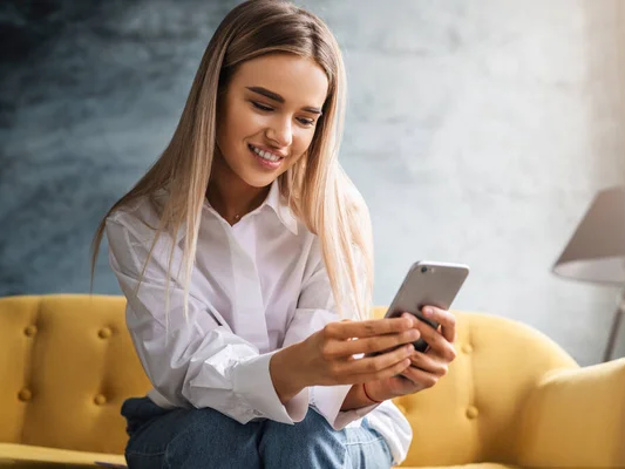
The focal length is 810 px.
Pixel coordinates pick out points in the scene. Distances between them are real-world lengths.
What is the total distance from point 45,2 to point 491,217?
1.50 m

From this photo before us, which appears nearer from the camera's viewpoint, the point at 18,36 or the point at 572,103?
the point at 18,36

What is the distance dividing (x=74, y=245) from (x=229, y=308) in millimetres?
1022

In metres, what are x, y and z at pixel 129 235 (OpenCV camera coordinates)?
(-0.31, 0.00, 1.36)

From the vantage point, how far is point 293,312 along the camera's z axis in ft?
4.73

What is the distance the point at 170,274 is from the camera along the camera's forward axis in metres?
1.31

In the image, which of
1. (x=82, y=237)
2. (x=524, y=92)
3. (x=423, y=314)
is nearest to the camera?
(x=423, y=314)

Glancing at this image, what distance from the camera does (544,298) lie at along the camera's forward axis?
2633 millimetres

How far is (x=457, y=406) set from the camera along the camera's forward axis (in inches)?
76.6

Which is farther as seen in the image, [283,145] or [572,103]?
[572,103]

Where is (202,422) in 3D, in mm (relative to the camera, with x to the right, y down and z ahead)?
(-156, 266, 1146)

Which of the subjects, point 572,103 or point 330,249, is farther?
point 572,103

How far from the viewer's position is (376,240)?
246 cm

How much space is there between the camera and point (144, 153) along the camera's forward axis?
7.66 ft

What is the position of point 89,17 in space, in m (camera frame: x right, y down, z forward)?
(-0.65, -0.63, 2.35)

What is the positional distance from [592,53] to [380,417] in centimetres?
192

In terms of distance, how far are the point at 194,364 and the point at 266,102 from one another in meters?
0.44

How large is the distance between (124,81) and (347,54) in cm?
69

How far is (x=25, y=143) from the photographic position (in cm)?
228

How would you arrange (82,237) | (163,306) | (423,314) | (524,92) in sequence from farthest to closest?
1. (524,92)
2. (82,237)
3. (163,306)
4. (423,314)

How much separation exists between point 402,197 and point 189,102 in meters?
1.25

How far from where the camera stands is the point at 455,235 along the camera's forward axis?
2550 millimetres

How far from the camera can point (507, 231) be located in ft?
8.57
